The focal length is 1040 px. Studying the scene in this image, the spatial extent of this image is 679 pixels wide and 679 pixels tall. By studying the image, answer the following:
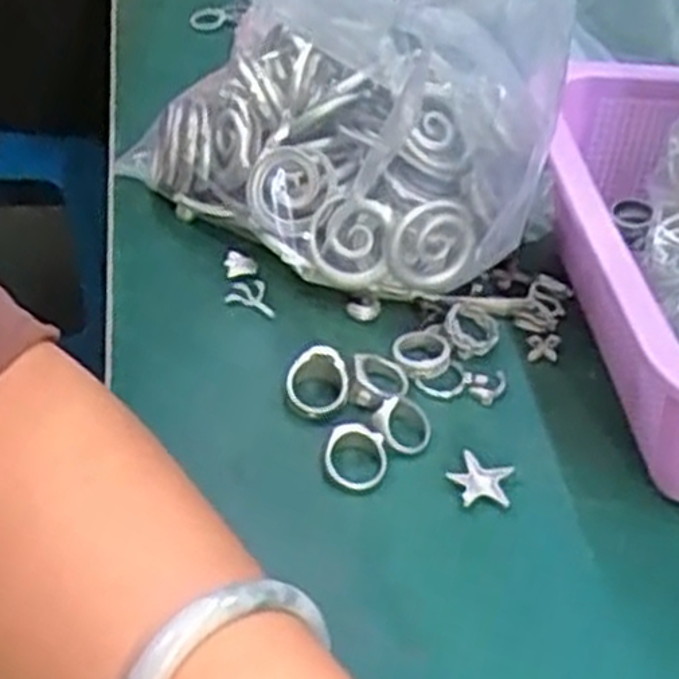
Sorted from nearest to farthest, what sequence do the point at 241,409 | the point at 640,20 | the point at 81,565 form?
the point at 81,565
the point at 241,409
the point at 640,20

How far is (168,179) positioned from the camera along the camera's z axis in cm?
47.4

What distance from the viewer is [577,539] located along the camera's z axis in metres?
0.375

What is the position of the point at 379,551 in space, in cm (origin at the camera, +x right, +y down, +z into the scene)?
(1.4, 7.3, 35.6)

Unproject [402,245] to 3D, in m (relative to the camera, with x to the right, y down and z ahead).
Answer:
(0.026, -0.038, 0.427)

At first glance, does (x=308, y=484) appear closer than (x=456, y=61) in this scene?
Yes

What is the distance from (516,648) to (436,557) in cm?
4.1

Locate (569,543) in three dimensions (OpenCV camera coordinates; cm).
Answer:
(8.3, 7.4, 37.3)

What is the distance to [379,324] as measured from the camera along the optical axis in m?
0.439

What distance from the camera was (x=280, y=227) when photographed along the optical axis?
43.4 cm

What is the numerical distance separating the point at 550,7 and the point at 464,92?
140mm

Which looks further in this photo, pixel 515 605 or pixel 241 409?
pixel 241 409

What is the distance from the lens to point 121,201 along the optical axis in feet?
1.603

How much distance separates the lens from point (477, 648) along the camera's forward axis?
33.4 cm

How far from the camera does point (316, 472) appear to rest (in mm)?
377

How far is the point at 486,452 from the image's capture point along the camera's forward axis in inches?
15.48

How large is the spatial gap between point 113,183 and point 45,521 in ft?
0.783

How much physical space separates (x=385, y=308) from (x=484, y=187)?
0.214 ft

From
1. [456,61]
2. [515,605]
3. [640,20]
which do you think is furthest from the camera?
[640,20]

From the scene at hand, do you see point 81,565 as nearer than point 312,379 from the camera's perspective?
Yes

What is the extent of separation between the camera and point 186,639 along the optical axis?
0.248m

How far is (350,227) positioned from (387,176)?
2.6cm

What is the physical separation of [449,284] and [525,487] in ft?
0.310
